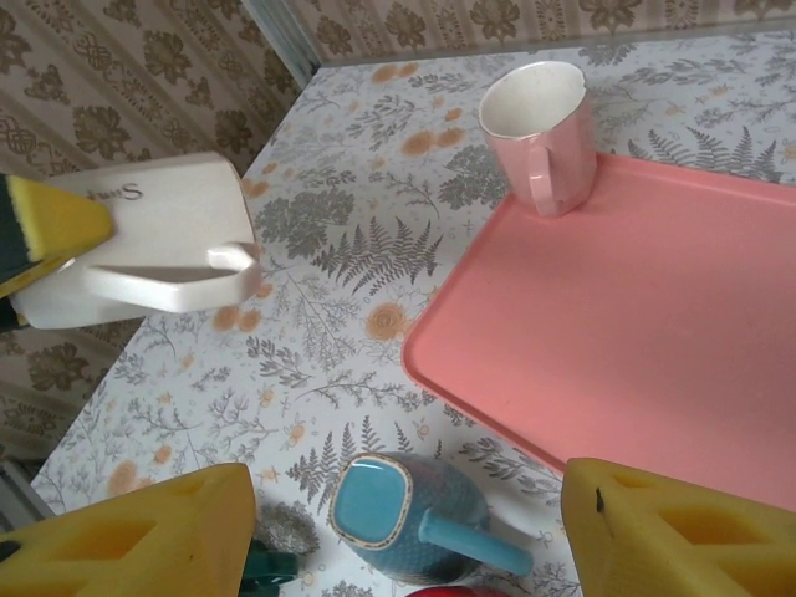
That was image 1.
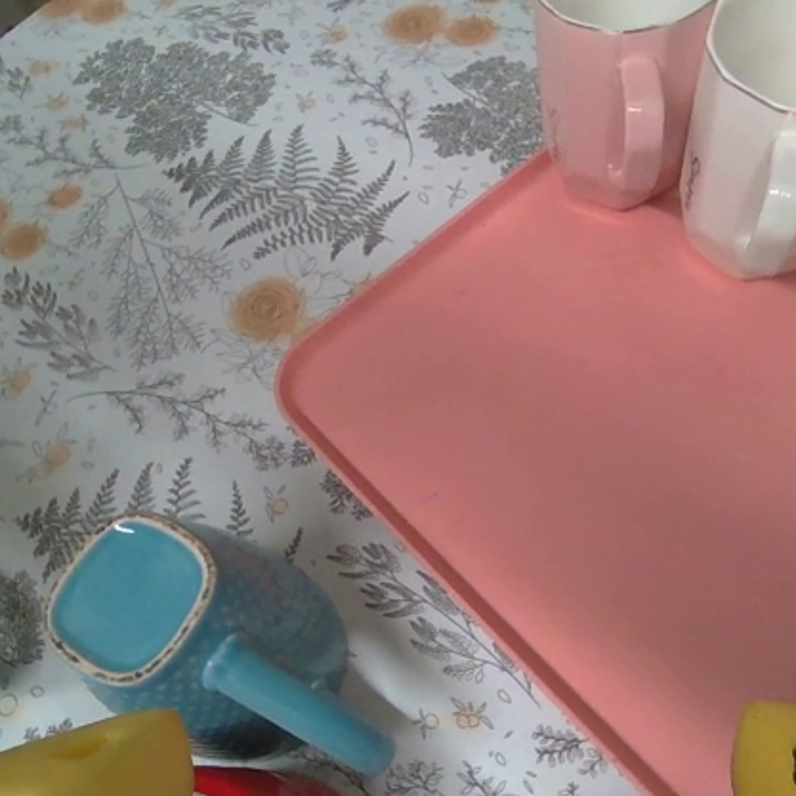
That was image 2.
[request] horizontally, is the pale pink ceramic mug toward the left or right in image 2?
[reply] right
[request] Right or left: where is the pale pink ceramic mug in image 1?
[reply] right
